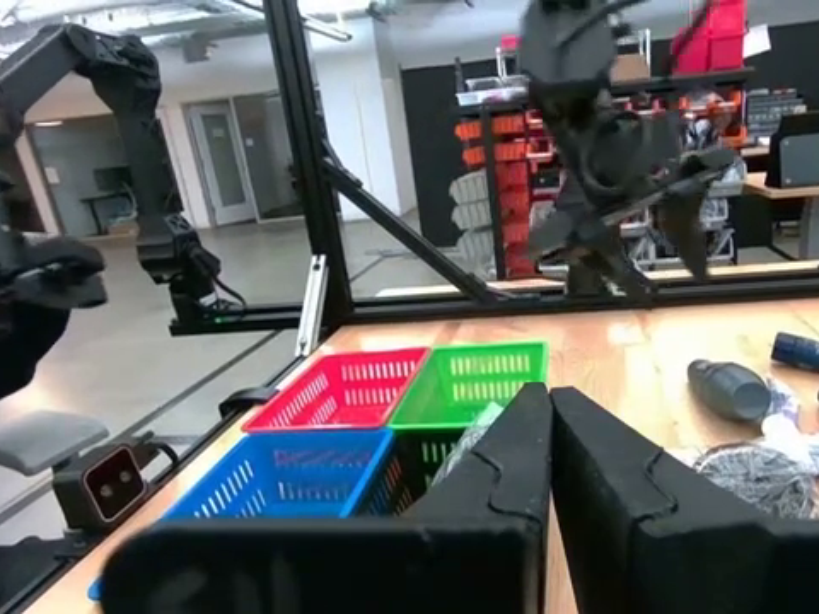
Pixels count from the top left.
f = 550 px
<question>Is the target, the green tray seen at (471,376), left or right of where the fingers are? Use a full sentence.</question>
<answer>To grasp the green tray seen at (471,376), the jaws have to slide left.</answer>
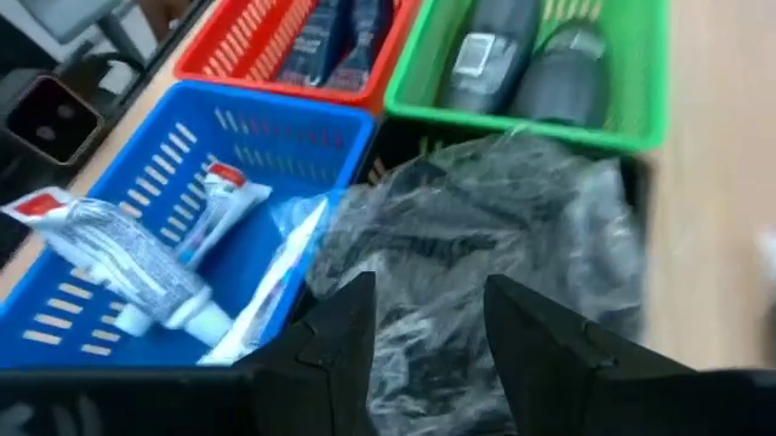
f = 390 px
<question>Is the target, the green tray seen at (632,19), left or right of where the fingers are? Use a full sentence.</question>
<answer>To grasp the green tray seen at (632,19), the jaws have to slide right.</answer>
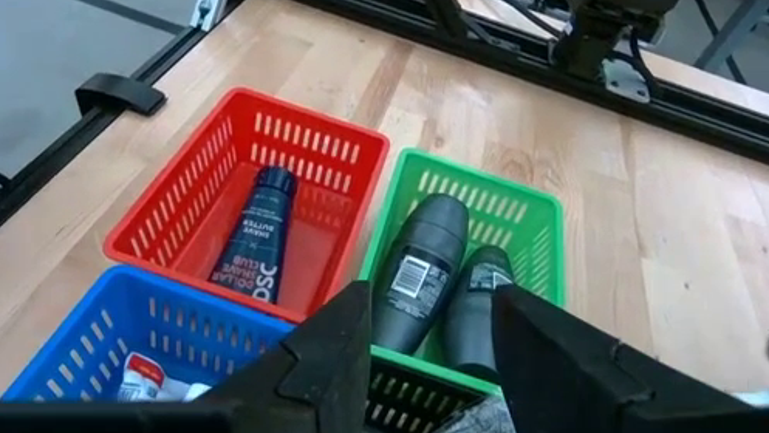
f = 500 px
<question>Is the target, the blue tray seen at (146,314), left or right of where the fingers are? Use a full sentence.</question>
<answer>To grasp the blue tray seen at (146,314), the jaws have to slide left.</answer>
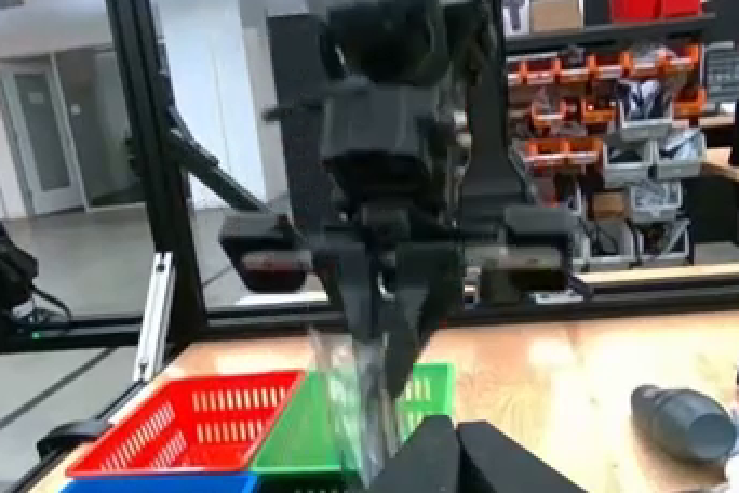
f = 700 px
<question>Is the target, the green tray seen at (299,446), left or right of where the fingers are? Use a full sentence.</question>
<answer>To grasp the green tray seen at (299,446), the jaws have to slide left.</answer>
